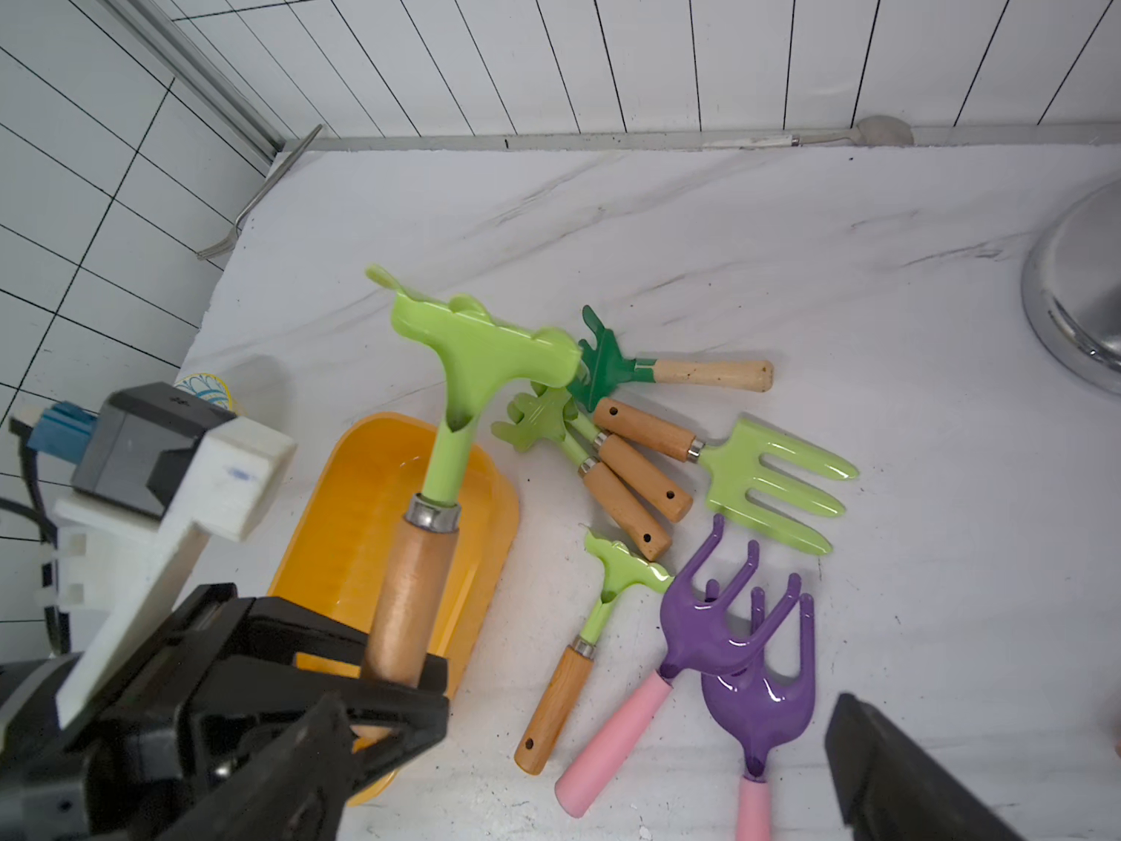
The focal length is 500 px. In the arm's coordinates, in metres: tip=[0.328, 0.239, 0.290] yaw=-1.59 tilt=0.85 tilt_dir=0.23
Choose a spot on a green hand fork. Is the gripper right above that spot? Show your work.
Green hand fork: pixel (625, 570)
Spot straight below the gripper: (702, 667)
Error right in the picture ≈ -0.052 m
Error up in the picture ≈ 0.060 m
Picture right, in the arm's axes = (cos(yaw), sin(yaw)) = (cos(-1.59), sin(-1.59)) = (-0.019, -1.000)
Picture up, in the arm's axes = (-sin(yaw), cos(yaw)) = (1.000, -0.019)
Move = error right × picture right + error up × picture up = -0.052 × (-0.019, -1.000) + 0.060 × (1.000, -0.019) = (0.061, 0.051) m
New position = tip + move = (0.328, 0.239) + (0.061, 0.051) = (0.389, 0.290) m
Length of the move = √(0.061² + 0.051²) = 0.080 m
Lined up (within 0.02 m)? 0.080 ≥ 0.02, so no
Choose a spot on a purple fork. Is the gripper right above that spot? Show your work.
Purple fork: pixel (705, 647)
Spot straight below the gripper: (702, 667)
Error right in the picture ≈ 0.003 m
Error up in the picture ≈ 0.011 m
Picture right, in the arm's axes = (cos(yaw), sin(yaw)) = (cos(-1.59), sin(-1.59)) = (-0.019, -1.000)
Picture up, in the arm's axes = (-sin(yaw), cos(yaw)) = (1.000, -0.019)
Move = error right × picture right + error up × picture up = 0.003 × (-0.019, -1.000) + 0.011 × (1.000, -0.019) = (0.011, -0.003) m
New position = tip + move = (0.328, 0.239) + (0.011, -0.003) = (0.339, 0.236) m
Length of the move = √(0.011² + (-0.003)²) = 0.011 m
Lined up (within 0.02 m)? 0.011 < 0.02, so yes
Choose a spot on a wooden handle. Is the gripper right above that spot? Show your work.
Wooden handle: pixel (566, 684)
Spot straight below the gripper: (702, 667)
Error right in the picture ≈ -0.094 m
Error up in the picture ≈ -0.013 m
Picture right, in the arm's axes = (cos(yaw), sin(yaw)) = (cos(-1.59), sin(-1.59)) = (-0.019, -1.000)
Picture up, in the arm's axes = (-sin(yaw), cos(yaw)) = (1.000, -0.019)
Move = error right × picture right + error up × picture up = -0.094 × (-0.019, -1.000) + (-0.013) × (1.000, -0.019) = (-0.011, 0.094) m
New position = tip + move = (0.328, 0.239) + (-0.011, 0.094) = (0.317, 0.333) m
Length of the move = √((-0.011)² + 0.094²) = 0.095 m
Lined up (within 0.02 m)? 0.095 ≥ 0.02, so no
